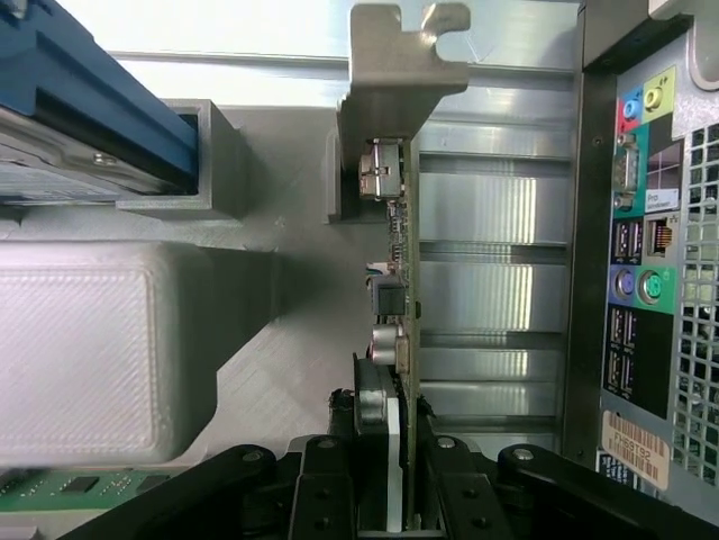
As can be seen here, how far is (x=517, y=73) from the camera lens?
0.20 metres

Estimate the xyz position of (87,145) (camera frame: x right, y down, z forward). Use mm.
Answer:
(-59, -28, 95)

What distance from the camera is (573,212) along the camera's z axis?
0.616ft

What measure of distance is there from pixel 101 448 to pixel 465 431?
18.0 centimetres

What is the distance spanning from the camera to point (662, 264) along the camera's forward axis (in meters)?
0.16

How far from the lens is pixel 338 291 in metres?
0.20

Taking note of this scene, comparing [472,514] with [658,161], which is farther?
[658,161]

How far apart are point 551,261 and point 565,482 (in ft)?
0.43

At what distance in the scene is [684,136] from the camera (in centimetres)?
14.8

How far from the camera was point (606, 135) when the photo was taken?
184mm

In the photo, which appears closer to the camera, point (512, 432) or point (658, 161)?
point (658, 161)

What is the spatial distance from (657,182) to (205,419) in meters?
0.17

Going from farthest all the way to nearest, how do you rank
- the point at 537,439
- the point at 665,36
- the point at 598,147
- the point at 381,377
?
1. the point at 537,439
2. the point at 598,147
3. the point at 665,36
4. the point at 381,377

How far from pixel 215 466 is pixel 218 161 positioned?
106 millimetres

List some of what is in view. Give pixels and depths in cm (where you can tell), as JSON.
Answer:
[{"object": "gpu", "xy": [404, 259]}, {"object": "small white label", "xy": [664, 201], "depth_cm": 15.6}, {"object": "orange barcode sticker", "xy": [635, 448], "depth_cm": 16.7}]

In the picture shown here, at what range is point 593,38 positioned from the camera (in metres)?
0.18

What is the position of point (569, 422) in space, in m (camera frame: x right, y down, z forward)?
(0.091, 0.064, 0.190)

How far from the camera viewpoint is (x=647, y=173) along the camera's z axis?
0.539 ft
